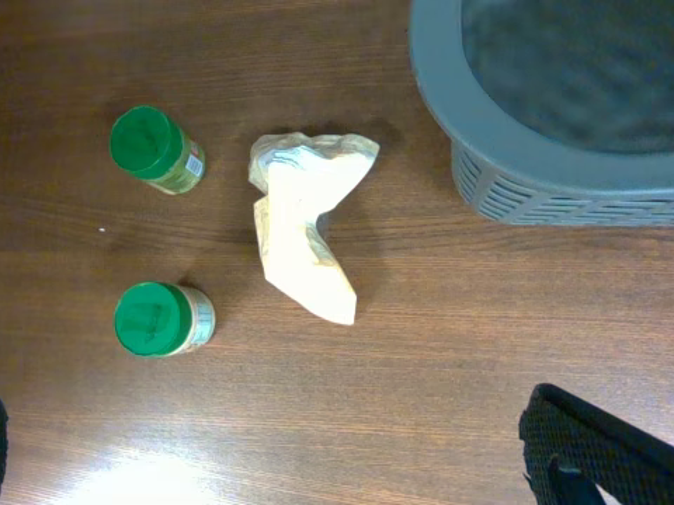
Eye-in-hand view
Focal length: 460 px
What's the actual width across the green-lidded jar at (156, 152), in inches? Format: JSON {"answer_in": 2.5}
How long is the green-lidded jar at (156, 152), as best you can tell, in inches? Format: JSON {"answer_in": 3.9}
